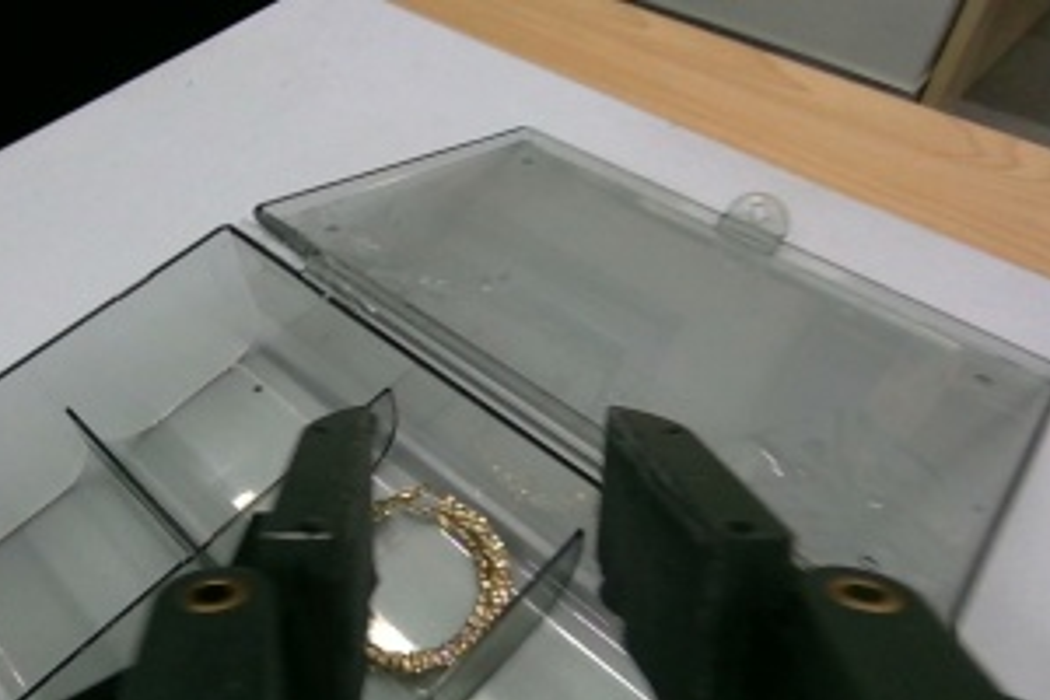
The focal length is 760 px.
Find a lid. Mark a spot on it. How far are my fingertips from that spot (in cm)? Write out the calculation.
Where the fingertips would meet: at (481, 478), depth ≈ 11.2 cm
Lid: at (586, 295), depth ≈ 22.8 cm
Forward = object depth − fingertip depth = 22.8 − 11.2 = 11.6 cm
Right of the fingertips ≈ 4.1 cm
Down from the fingertips ≈ -4.6 cm
Distance = √(forward² + right² + down²) = √(11.6² + 4.1² + (-4.6)²) = 13.1 cm
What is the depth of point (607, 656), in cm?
16.5
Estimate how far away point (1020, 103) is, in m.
1.231
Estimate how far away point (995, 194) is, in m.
0.270
